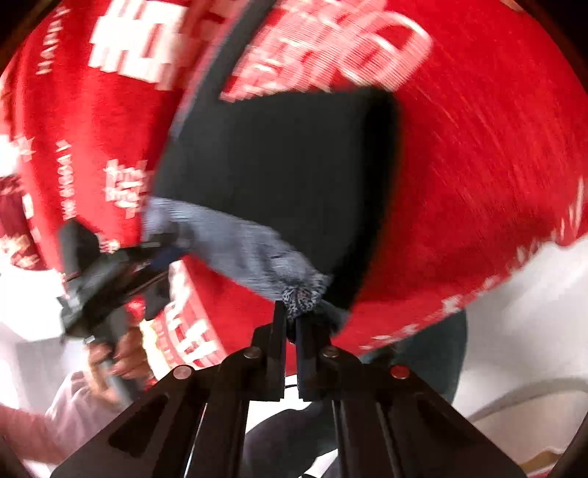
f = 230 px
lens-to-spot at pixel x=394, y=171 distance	10 centimetres
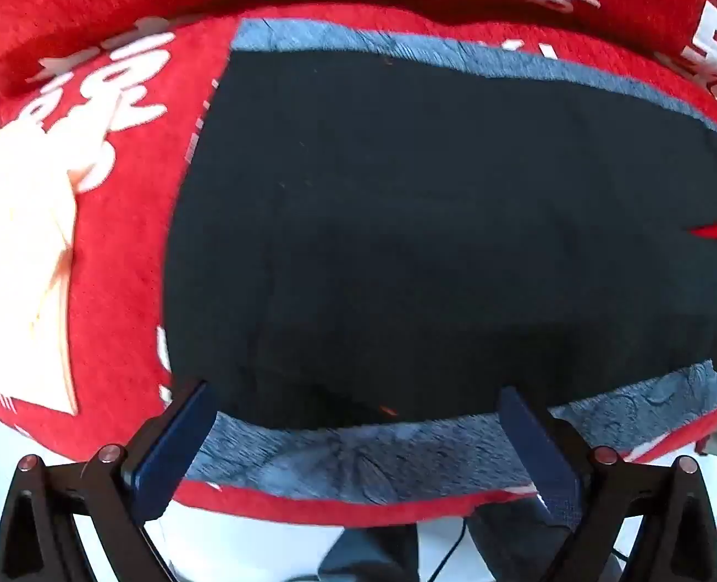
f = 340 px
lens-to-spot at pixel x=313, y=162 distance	20 centimetres
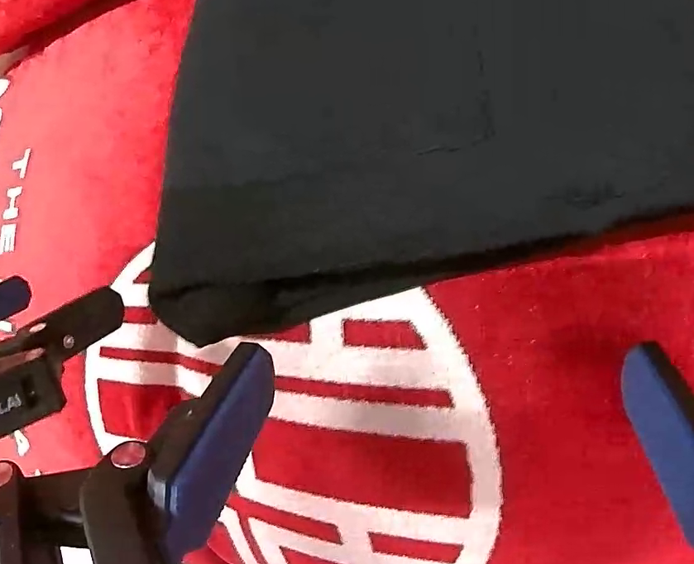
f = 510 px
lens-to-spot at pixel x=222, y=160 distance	20 centimetres
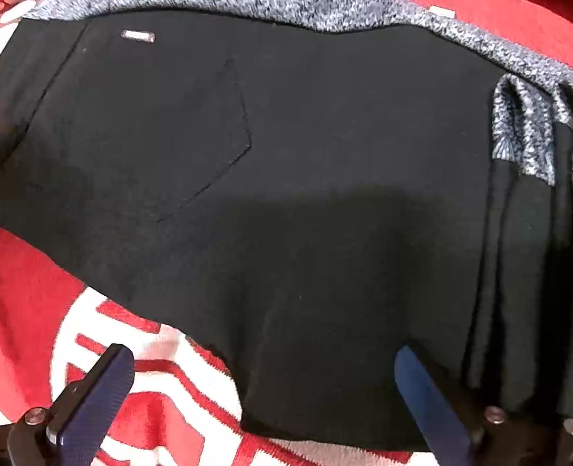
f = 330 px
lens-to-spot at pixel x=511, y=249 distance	10 centimetres
